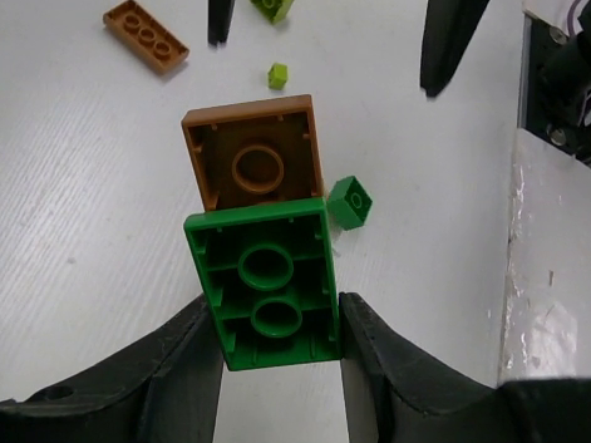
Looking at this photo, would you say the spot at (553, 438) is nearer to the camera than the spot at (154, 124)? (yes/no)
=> yes
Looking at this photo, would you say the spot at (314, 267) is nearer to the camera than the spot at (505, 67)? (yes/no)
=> yes
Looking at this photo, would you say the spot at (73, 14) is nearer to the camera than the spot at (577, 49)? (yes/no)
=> yes
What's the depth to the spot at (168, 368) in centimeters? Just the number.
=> 8.6
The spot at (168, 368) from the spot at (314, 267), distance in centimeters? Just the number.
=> 5.8
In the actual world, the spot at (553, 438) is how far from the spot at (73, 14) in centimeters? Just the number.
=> 45.4
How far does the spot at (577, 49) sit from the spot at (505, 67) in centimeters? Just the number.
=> 7.8
